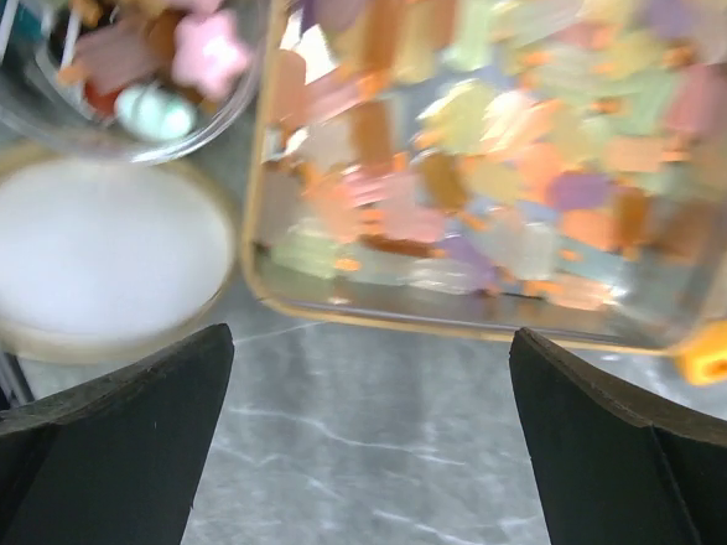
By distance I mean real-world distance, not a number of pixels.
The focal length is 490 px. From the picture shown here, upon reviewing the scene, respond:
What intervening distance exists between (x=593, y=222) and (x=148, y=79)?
7.29 inches

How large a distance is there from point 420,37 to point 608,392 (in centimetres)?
14.2

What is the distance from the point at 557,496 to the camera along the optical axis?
0.348ft

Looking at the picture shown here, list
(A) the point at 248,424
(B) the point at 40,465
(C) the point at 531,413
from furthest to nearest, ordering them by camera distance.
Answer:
(A) the point at 248,424 → (C) the point at 531,413 → (B) the point at 40,465

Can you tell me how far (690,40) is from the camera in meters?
0.187

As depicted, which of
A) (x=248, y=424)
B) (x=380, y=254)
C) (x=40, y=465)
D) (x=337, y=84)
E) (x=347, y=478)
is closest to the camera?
(x=40, y=465)

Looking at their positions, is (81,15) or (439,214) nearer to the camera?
(81,15)

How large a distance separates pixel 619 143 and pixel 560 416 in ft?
0.483

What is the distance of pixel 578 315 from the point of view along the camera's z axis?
22.2 centimetres

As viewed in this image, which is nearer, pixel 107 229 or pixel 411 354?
pixel 107 229

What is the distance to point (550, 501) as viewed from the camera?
111 millimetres

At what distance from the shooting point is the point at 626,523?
75mm

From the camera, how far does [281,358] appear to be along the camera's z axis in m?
0.226

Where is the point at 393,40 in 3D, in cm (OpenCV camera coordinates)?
(1.1, -8.4, 17.6)

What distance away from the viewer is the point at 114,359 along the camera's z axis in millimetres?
214

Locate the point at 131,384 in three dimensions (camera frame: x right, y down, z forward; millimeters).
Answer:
(-47, 23, 99)

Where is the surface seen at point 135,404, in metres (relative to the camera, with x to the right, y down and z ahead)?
(-0.045, 0.026, 0.096)

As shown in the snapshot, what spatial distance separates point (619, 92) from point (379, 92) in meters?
0.100

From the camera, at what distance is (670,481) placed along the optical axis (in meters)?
0.063

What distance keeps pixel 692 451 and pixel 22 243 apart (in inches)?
8.68

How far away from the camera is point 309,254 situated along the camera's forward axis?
0.198 m

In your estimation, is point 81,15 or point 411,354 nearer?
point 81,15

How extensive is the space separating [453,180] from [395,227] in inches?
1.21
